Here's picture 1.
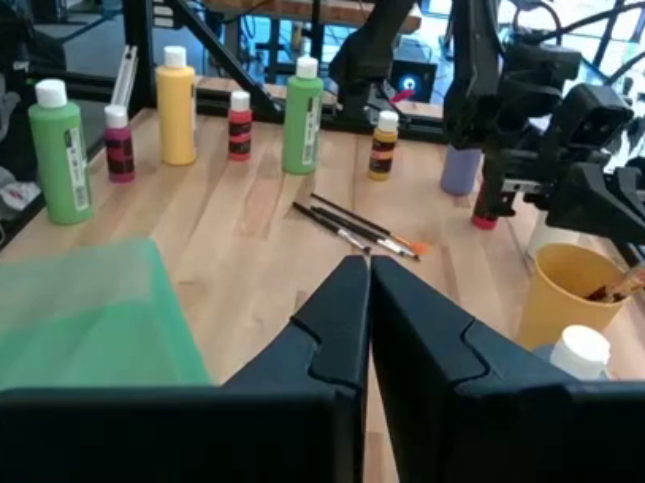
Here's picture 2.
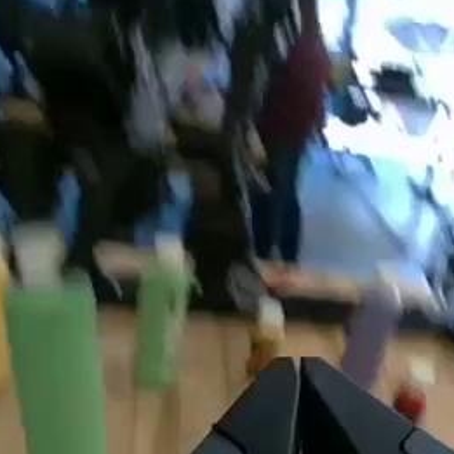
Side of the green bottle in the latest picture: left.
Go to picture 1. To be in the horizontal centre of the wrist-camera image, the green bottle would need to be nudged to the right.
